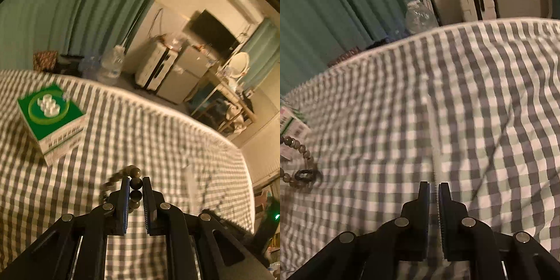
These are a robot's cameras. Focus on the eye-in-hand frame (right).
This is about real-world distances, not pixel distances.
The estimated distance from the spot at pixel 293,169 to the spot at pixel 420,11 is 128.2 centimeters.
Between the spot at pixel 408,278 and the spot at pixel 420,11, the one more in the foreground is the spot at pixel 408,278.
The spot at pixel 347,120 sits 24.5 centimeters from the camera.
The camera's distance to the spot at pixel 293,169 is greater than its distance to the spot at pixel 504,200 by 13.1 centimeters.
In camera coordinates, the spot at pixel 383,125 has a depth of 21.1 centimeters.
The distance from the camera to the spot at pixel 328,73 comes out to 33.4 centimeters.
